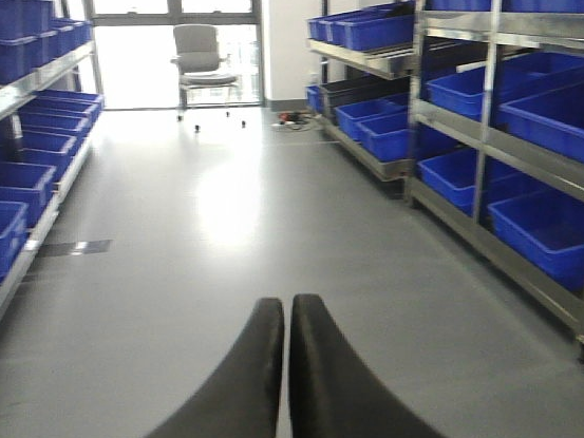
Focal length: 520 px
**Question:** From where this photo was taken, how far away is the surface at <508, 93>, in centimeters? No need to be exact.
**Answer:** Depth: 179 cm.

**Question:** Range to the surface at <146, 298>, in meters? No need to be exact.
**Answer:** The camera is 1.99 m from the surface at <146, 298>.

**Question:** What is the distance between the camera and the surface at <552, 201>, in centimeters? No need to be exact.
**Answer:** Estimated at 189 cm.

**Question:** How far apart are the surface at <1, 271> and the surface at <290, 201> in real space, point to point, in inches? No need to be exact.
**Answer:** approx 63 in

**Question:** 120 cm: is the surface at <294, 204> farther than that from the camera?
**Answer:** yes

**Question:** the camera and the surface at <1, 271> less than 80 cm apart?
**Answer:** no

